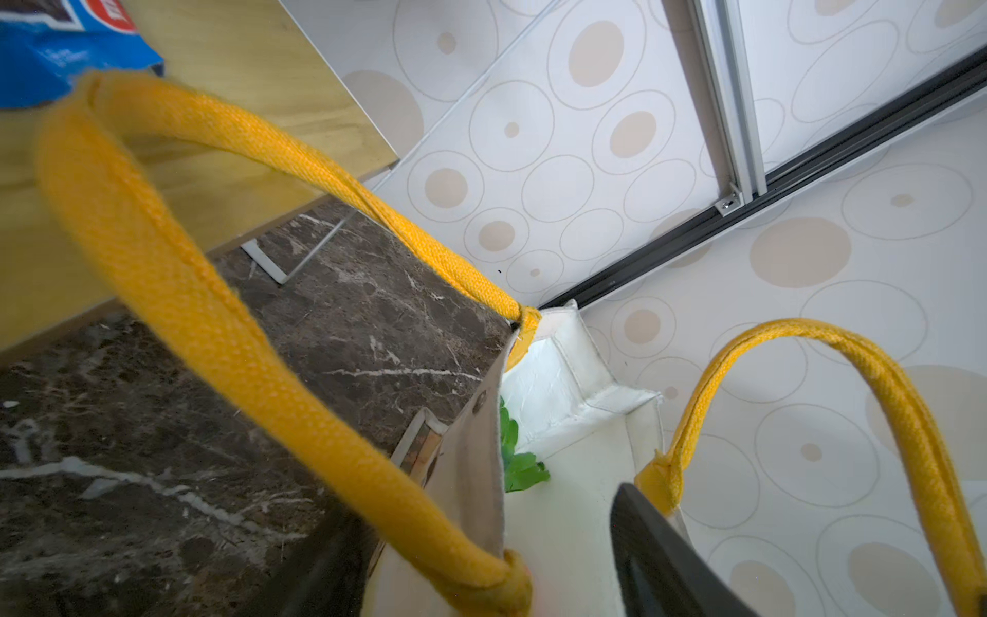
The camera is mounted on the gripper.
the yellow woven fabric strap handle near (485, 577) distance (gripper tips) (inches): 0.7
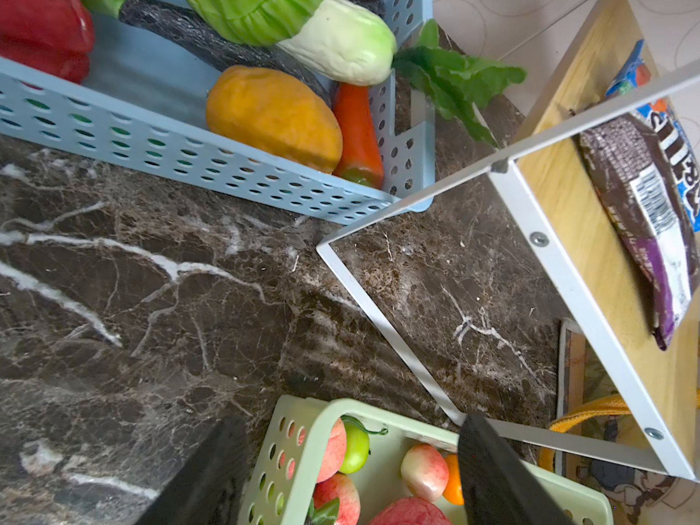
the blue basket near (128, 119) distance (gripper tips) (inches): 5.5
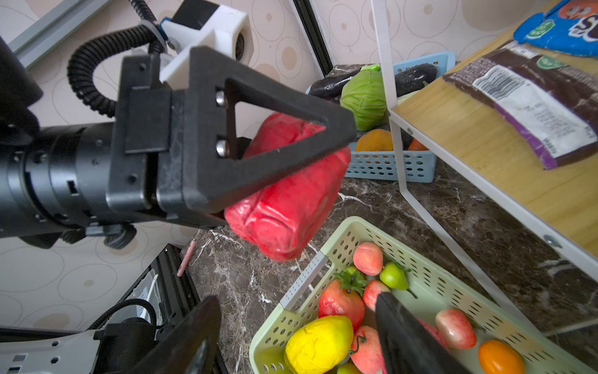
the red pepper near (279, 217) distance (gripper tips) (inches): 1.5
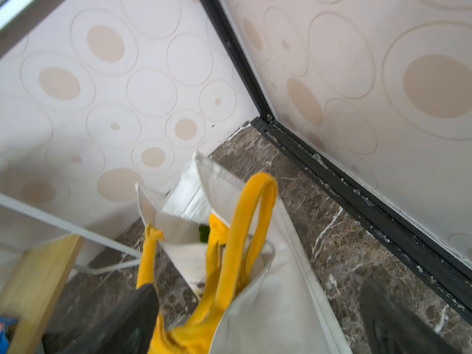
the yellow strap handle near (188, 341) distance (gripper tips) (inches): 3.8
